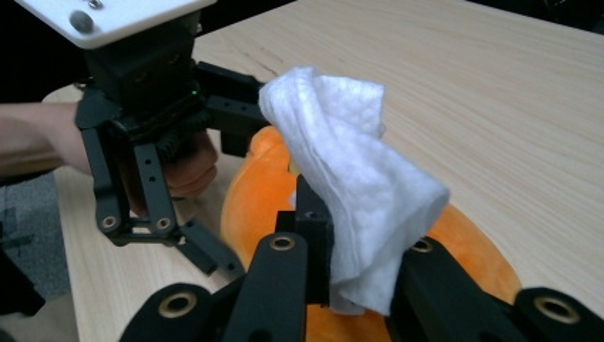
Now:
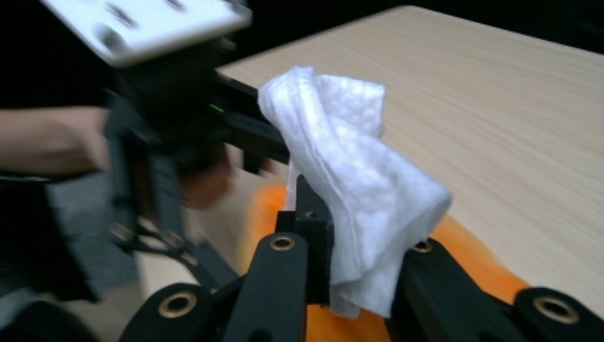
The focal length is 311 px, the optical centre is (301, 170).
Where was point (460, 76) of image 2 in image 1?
[418, 49]
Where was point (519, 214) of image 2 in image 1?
[475, 191]
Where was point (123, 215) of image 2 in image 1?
moved
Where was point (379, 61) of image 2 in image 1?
[336, 36]
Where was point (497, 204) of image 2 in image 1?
[454, 181]
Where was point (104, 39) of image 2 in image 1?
moved
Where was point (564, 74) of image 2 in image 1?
[520, 45]
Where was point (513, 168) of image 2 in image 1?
[470, 143]
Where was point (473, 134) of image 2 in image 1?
[431, 109]
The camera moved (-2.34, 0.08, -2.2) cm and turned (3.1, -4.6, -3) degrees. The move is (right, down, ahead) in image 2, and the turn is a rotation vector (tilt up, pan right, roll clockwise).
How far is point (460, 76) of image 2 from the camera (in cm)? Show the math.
Match in image 1: (418, 49)
Lens distortion: small
Without the rotation = (418, 49) rotated by (-3.1, 4.6, 3) degrees = (451, 71)
Parallax in x = 451 − 460 = -9 px, too small to triangulate
Estimated depth ≈ 40.7 cm
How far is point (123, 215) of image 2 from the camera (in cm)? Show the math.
Match in image 1: it moved, so can't triangulate
Estimated depth ≈ 14.0 cm
